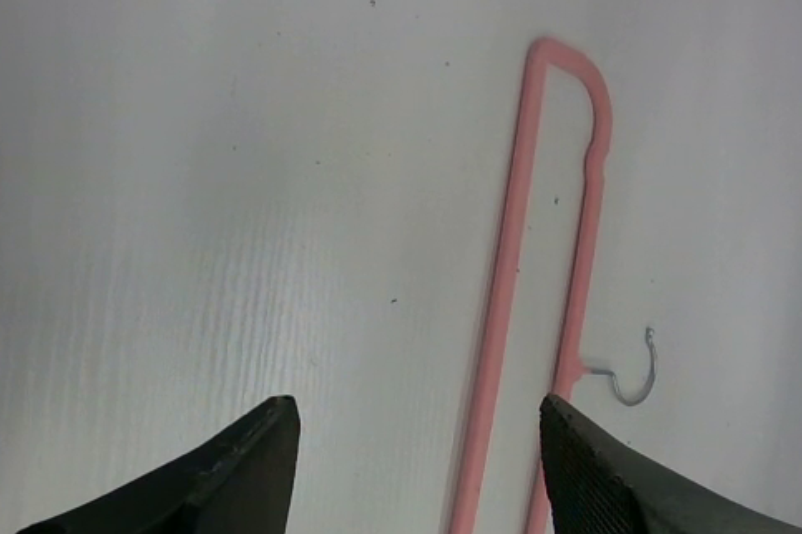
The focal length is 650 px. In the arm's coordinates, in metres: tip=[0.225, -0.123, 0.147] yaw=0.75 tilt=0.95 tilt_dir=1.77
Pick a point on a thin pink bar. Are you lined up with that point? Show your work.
Thin pink bar: at (545, 53)
Where the gripper would land, going straight down: (215, 350)
Offset right in the picture ≈ 0.175 m
Offset up in the picture ≈ 0.143 m
Picture right, in the arm's axes = (cos(yaw), sin(yaw)) = (cos(0.75), sin(0.75)) = (0.732, 0.682)
Picture up, in the arm's axes = (-sin(yaw), cos(yaw)) = (-0.682, 0.732)
Move = offset right × picture right + offset up × picture up = 0.175 × (0.732, 0.682) + 0.143 × (-0.682, 0.732) = (0.031, 0.224) m
Goal = tip + move = (0.225, -0.123) + (0.031, 0.224) = (0.256, 0.101) m
Distance to move = √(0.031² + 0.224²) = 0.226 m
Lined up (within 0.02 m)? 0.226 ≥ 0.02, so no
